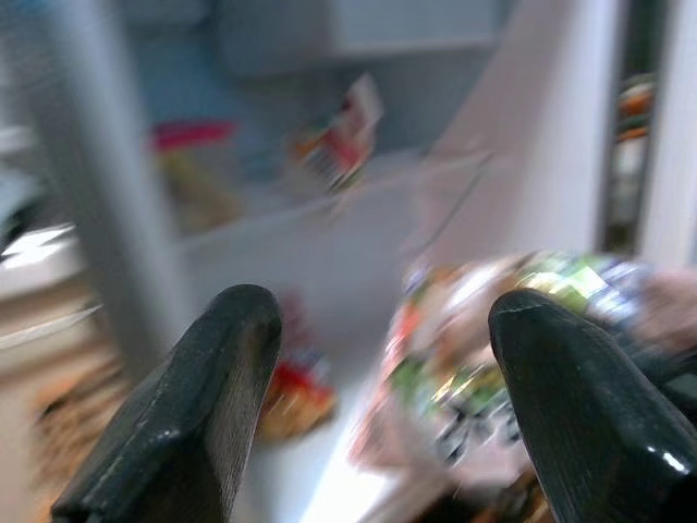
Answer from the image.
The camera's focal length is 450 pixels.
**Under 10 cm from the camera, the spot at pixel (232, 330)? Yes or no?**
yes

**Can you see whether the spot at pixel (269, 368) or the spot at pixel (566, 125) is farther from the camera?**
spot at pixel (566, 125)

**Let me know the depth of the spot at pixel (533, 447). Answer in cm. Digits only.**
8.2

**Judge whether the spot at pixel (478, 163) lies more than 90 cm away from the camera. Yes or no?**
no

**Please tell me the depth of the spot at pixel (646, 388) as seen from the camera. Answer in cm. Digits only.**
6.4

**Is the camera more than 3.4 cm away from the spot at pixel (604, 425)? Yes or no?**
yes

